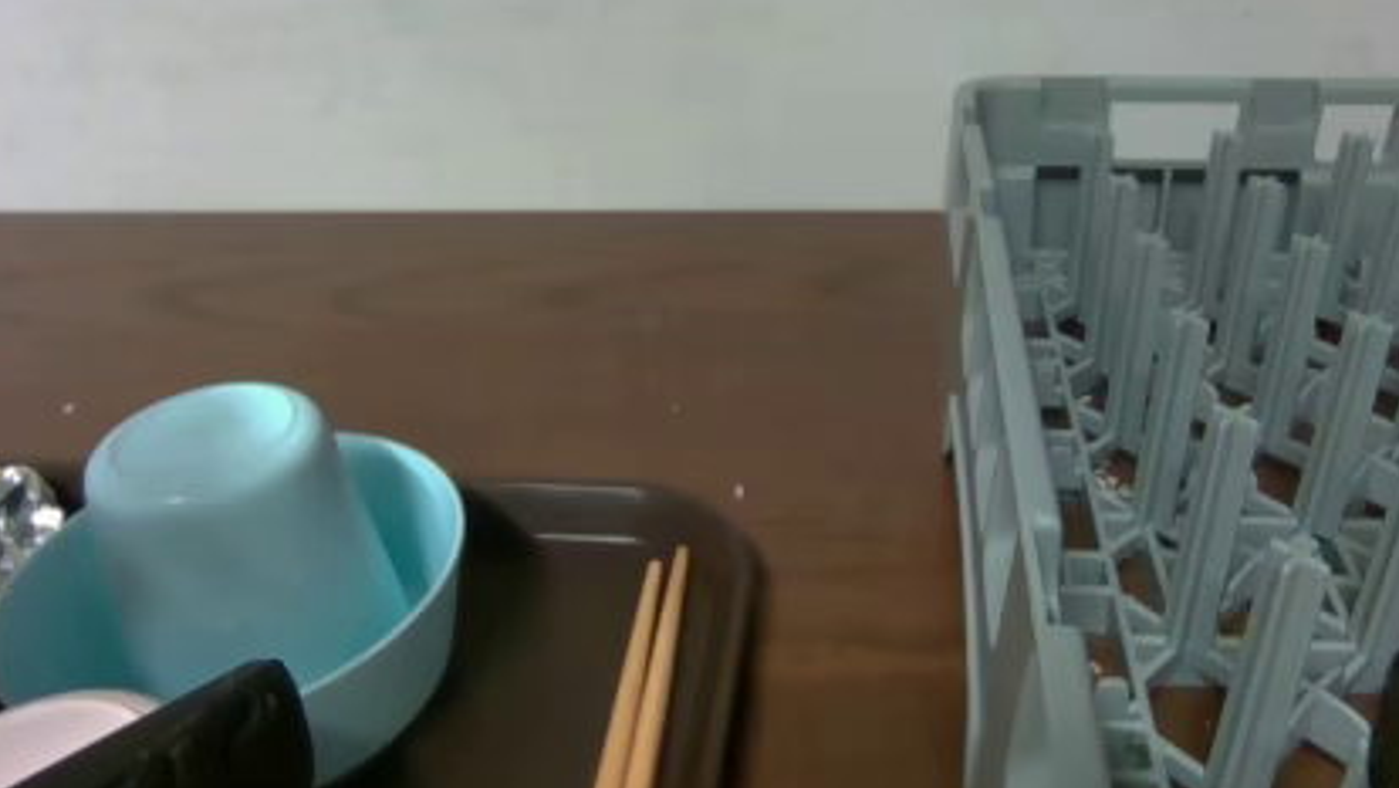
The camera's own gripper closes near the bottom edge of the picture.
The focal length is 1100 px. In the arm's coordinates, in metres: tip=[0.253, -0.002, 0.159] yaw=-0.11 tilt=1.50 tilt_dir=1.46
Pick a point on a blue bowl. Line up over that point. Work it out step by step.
Blue bowl: at (55, 647)
Where the gripper would land: below the picture
Offset right in the picture ≈ -0.204 m
Offset up in the picture ≈ 0.144 m
Picture right, in the arm's axes = (cos(yaw), sin(yaw)) = (cos(-0.11), sin(-0.11)) = (0.994, -0.110)
Picture up, in the arm's axes = (-sin(yaw), cos(yaw)) = (0.110, 0.994)
Move = offset right × picture right + offset up × picture up = -0.204 × (0.994, -0.110) + 0.144 × (0.110, 0.994) = (-0.187, 0.166) m
New position = tip + move = (0.253, -0.002) + (-0.187, 0.166) = (0.066, 0.164) m
Distance to move = √((-0.187)² + 0.166²) = 0.250 m
Already lined up (within 0.02 m)? 0.250 ≥ 0.02, so no
